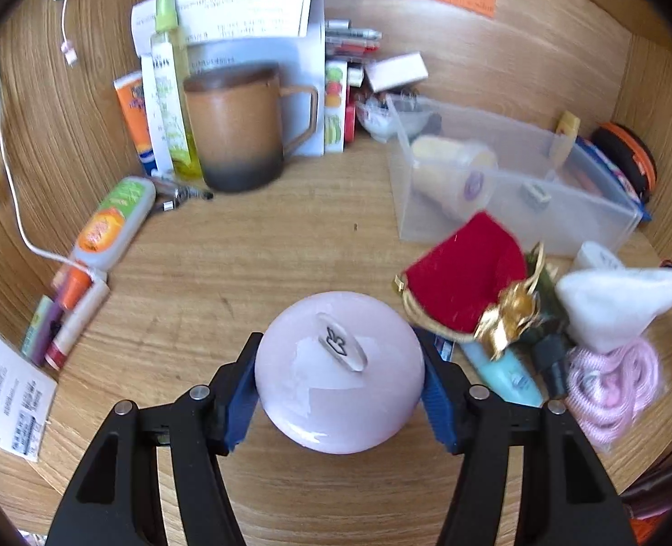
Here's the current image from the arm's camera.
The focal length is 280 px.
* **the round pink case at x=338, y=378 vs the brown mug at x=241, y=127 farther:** the brown mug
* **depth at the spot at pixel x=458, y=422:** 2.6 inches
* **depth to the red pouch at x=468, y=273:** 6.2 inches
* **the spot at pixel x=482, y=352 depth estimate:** 5.3 inches
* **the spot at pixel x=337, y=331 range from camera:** 3.5 inches
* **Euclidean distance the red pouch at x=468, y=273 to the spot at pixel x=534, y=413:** 4.2 inches
